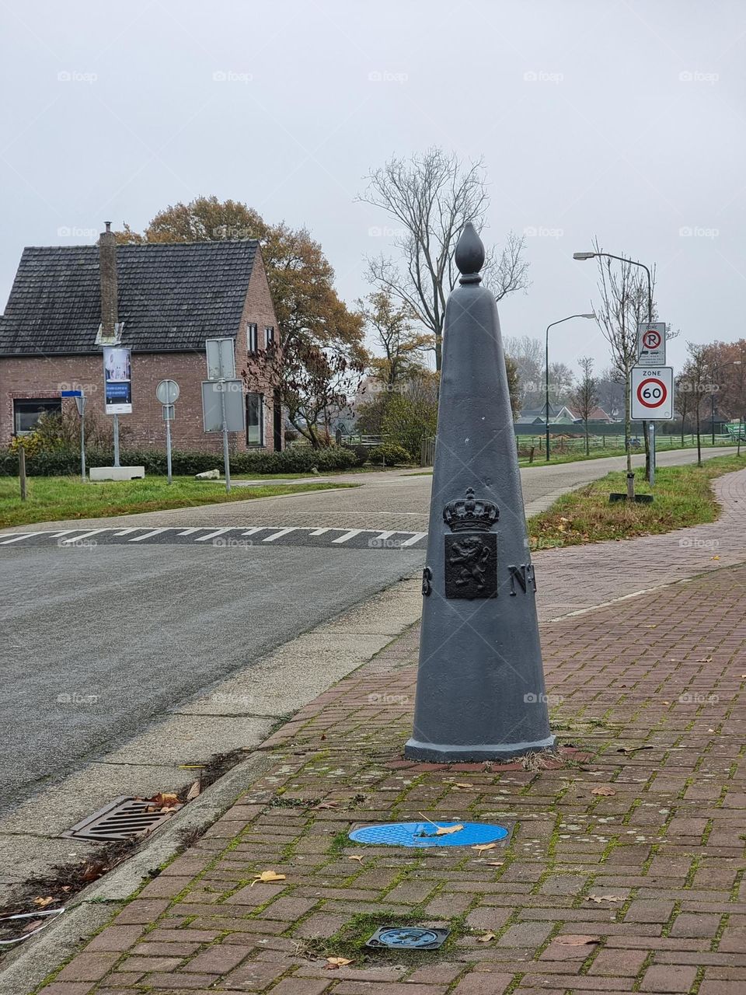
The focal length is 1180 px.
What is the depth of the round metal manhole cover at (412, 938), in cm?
334.2
